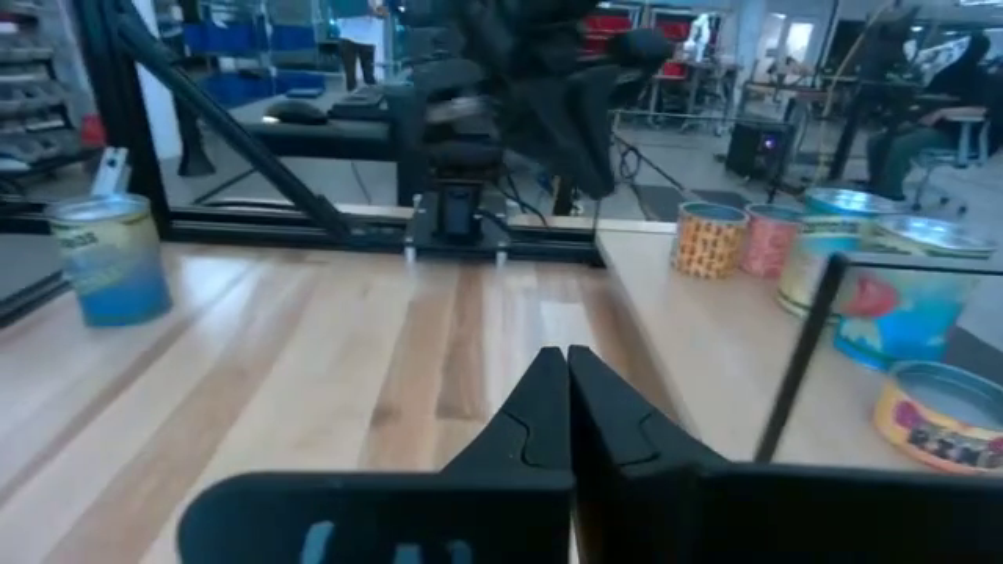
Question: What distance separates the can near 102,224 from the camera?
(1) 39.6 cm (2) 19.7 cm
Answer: 1

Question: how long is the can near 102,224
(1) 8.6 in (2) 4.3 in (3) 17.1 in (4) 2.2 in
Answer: 2

